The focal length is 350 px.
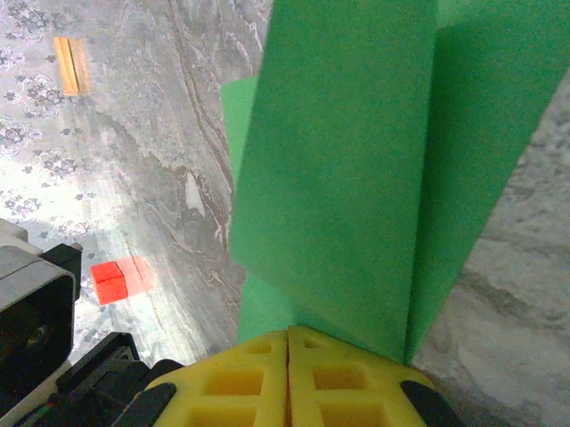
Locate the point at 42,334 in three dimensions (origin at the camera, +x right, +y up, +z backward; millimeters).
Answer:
(-81, -40, -115)

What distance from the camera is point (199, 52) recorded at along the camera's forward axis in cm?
12.0

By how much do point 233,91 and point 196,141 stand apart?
42 mm

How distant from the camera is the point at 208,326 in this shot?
0.569 feet

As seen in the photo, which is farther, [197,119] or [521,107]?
[197,119]

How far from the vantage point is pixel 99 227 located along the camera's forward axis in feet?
1.760

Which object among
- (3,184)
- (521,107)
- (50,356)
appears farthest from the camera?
(3,184)

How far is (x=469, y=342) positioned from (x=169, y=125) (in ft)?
0.490

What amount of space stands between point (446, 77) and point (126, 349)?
0.583ft

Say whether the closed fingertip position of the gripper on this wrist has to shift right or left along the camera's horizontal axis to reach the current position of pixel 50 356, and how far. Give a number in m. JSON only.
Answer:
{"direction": "left", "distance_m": 0.086}

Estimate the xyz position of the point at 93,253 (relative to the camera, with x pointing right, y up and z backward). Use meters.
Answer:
(-0.367, -0.075, -0.660)

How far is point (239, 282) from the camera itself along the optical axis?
0.131m

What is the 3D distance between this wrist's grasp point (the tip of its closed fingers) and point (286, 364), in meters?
0.021

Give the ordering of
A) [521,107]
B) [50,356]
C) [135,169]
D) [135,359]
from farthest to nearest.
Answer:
[135,169]
[135,359]
[50,356]
[521,107]

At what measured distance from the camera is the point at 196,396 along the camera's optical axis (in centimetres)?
6.1

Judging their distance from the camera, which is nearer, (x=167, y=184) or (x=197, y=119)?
(x=197, y=119)

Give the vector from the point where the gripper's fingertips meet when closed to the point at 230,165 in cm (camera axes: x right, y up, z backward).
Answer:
(-2.0, 5.2, -2.4)

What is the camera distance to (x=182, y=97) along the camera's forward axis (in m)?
0.142

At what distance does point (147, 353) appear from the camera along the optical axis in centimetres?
37.5

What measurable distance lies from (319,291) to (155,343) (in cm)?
28.6

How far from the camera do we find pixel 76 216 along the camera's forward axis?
24.79 inches

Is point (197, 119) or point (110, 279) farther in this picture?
point (110, 279)

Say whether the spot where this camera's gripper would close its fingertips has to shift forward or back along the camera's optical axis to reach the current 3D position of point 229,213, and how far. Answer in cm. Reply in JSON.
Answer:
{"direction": "forward", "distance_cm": 3.3}

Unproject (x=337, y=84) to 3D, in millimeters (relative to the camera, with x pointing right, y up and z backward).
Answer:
(10, 24, -64)

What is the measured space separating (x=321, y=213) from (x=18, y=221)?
68.4cm

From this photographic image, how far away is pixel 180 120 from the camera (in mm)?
149
